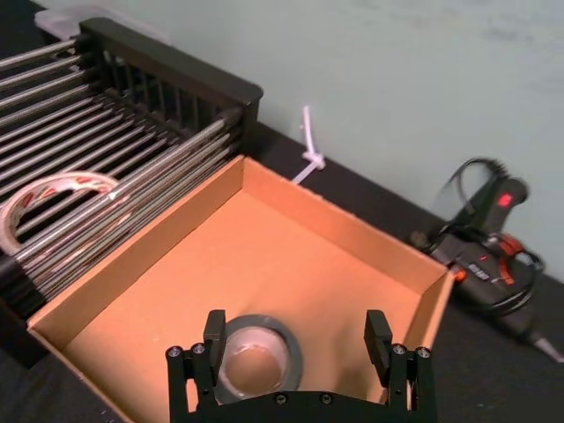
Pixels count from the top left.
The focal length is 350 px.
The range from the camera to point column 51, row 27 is 42 cm.
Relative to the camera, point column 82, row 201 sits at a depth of 30 cm.
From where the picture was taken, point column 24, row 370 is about 21 cm away.
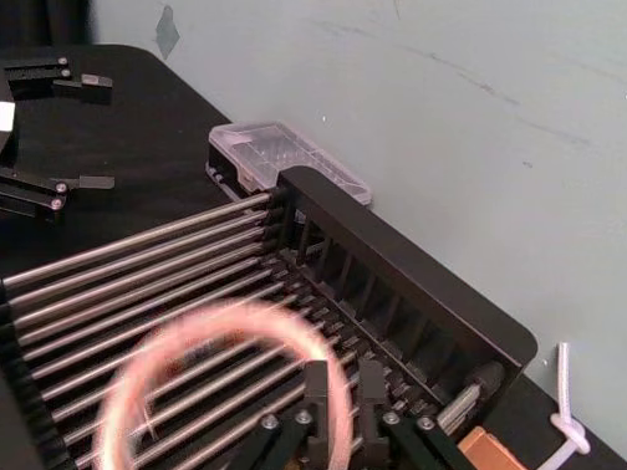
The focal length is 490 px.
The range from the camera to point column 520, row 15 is 31 cm.
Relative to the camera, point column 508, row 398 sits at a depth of 35 cm.
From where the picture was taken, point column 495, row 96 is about 34 cm away.
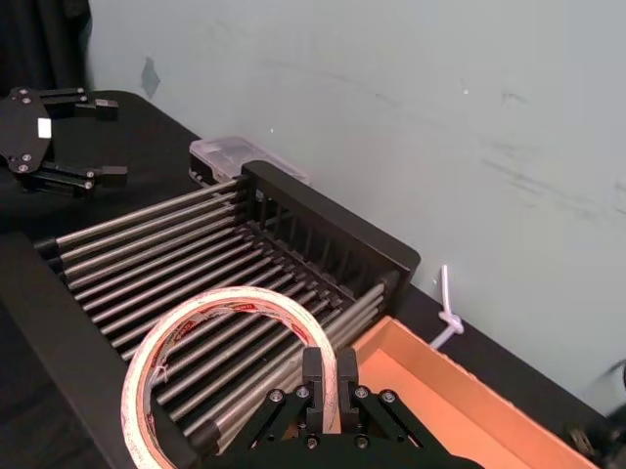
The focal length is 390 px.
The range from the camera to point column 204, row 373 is 30 cm.
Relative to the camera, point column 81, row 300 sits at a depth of 33 cm.
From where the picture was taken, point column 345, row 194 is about 48 cm away.
